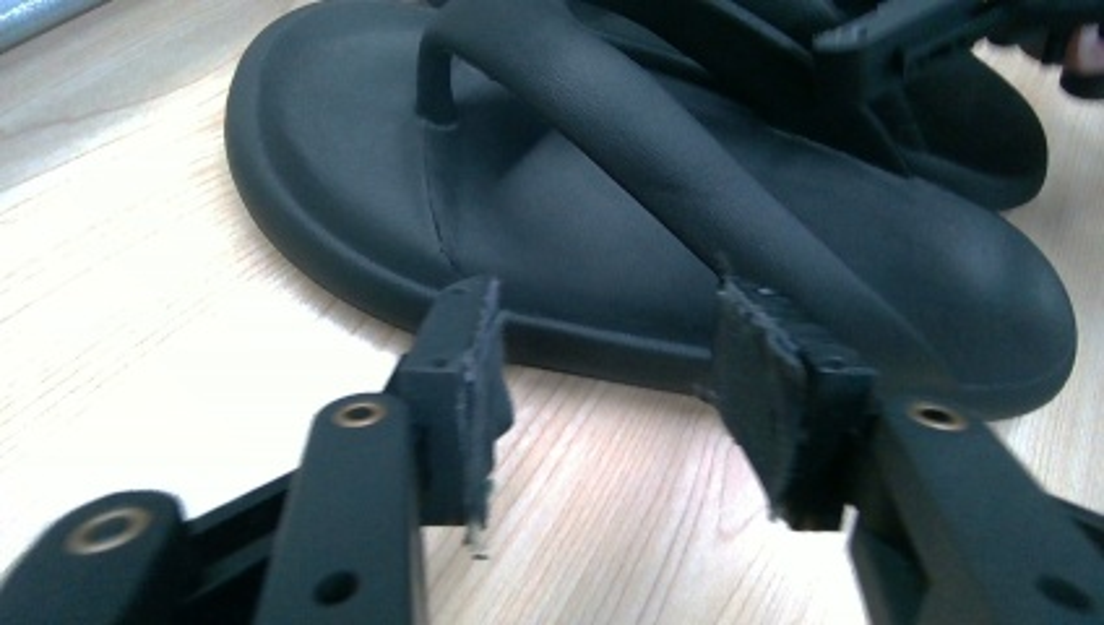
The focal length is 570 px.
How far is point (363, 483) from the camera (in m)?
0.060
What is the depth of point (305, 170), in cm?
15.5
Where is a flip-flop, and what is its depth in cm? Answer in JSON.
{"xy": [428, 175], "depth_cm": 16.4}
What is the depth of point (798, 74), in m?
0.194
